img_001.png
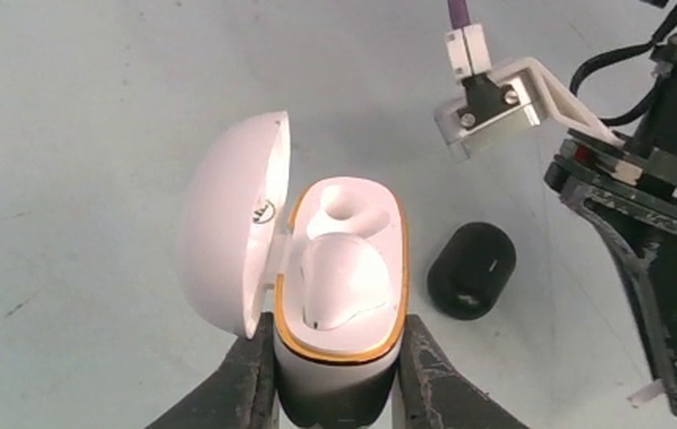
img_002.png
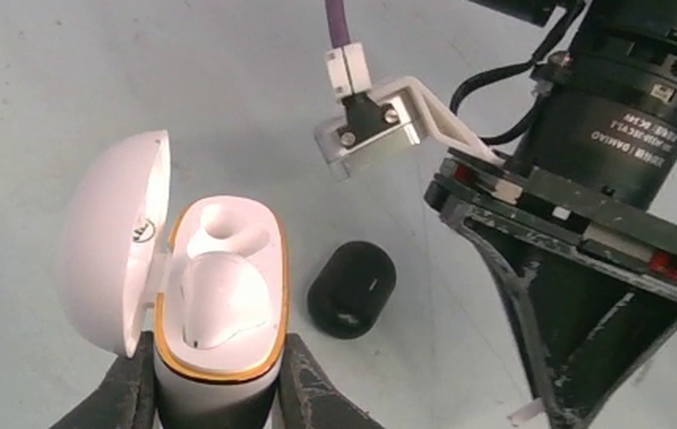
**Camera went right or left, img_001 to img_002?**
right

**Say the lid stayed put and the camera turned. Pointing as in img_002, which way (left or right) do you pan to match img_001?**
left

